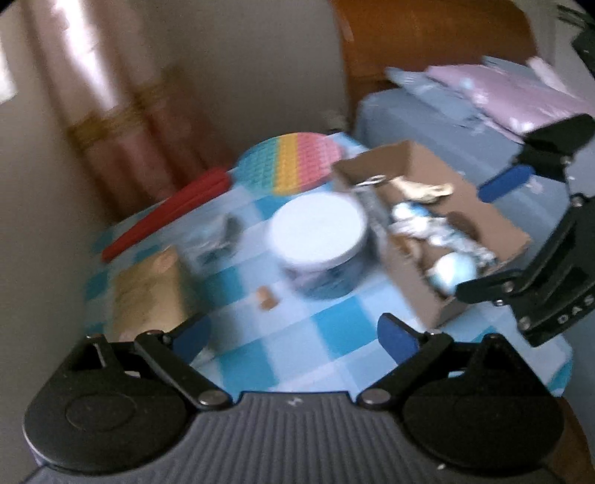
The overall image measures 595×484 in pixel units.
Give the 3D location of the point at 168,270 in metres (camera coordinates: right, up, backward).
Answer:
(-0.141, -0.023, -0.286)

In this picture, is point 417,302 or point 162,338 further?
point 417,302

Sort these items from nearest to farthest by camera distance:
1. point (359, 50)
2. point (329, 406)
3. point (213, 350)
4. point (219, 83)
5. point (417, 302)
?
point (329, 406) → point (417, 302) → point (213, 350) → point (359, 50) → point (219, 83)

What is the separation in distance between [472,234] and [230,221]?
339 mm

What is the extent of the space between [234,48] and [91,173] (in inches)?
29.42

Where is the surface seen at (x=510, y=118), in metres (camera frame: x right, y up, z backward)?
(0.656, 0.403, -0.581)

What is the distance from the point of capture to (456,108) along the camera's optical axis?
2.421 ft

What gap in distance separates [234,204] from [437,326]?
34.8 centimetres

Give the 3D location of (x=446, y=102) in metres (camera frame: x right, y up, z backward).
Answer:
(0.527, 0.515, -0.762)

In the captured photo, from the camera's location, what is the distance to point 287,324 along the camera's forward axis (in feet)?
0.942

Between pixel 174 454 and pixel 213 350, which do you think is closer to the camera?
pixel 174 454

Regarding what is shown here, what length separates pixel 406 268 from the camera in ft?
0.781

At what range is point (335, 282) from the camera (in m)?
0.276

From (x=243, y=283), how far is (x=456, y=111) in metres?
0.892

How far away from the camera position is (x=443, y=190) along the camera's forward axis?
1.039 feet

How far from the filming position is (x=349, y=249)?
9.85 inches

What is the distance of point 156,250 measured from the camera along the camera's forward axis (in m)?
0.408

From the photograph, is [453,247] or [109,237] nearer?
[453,247]

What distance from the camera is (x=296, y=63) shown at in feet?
3.227

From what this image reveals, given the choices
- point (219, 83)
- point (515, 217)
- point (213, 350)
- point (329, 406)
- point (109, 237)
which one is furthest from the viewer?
point (219, 83)

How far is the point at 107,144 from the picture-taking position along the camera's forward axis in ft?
1.587

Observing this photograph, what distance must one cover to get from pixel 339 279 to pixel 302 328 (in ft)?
0.211

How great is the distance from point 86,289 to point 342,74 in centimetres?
125.2
